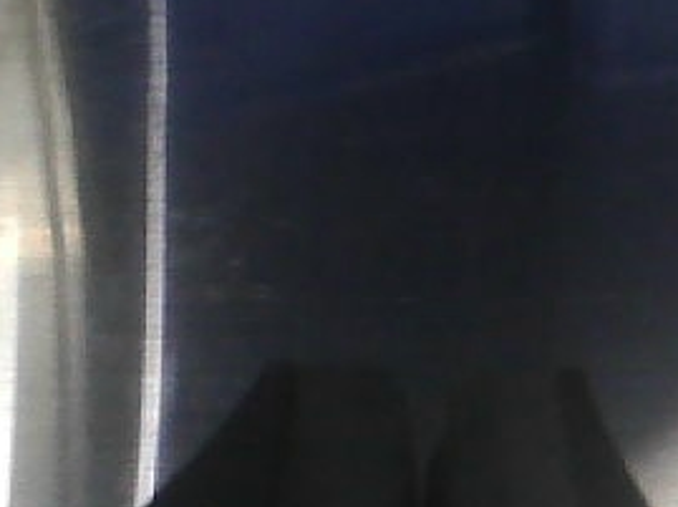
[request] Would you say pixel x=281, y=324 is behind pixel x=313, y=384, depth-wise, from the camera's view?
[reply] Yes.
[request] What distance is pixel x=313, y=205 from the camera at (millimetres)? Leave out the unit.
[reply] 317
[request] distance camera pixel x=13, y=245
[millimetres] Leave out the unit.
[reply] 296
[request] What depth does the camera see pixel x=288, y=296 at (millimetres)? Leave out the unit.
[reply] 285
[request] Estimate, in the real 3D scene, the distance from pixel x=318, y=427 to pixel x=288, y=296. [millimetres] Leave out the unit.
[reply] 189
